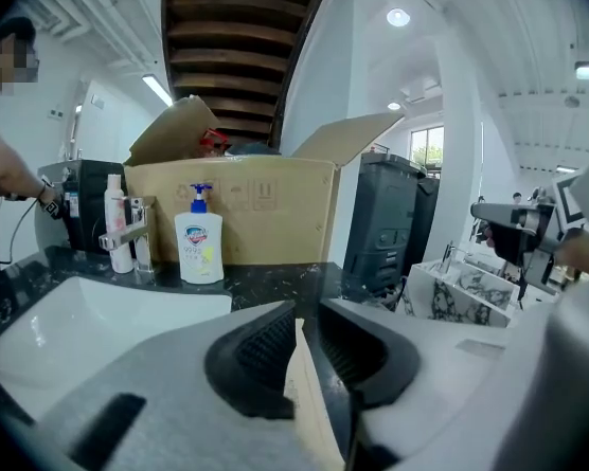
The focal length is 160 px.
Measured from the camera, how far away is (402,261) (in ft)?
3.362

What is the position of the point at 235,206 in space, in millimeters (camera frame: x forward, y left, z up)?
(341, 131, 62)

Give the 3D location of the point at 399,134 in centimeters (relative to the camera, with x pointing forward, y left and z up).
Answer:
(474.3, -404.8, 385.9)

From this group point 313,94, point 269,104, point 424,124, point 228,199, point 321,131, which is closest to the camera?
point 228,199

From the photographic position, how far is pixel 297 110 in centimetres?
132.9

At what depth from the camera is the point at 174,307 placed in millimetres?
247

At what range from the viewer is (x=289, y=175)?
334 mm

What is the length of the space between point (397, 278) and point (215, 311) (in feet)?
4.110

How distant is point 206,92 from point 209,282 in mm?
2082

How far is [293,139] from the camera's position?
1.389m

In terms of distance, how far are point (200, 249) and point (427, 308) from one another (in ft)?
2.701

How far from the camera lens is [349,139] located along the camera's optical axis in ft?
1.387

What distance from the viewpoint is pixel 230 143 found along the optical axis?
6.306ft

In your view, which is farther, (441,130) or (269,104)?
(441,130)

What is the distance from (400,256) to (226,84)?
226.6cm

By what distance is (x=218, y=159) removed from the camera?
292 millimetres

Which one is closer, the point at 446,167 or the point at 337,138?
the point at 337,138

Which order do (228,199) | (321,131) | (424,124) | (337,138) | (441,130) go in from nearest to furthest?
(228,199) < (337,138) < (321,131) < (441,130) < (424,124)

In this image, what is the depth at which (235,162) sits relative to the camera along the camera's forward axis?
30.0 cm

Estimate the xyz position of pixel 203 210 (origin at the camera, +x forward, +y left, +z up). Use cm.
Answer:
(28.6, 17.6, 4.7)

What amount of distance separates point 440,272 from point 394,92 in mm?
6035

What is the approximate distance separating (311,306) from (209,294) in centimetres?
19.8

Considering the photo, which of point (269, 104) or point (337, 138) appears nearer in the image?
point (337, 138)
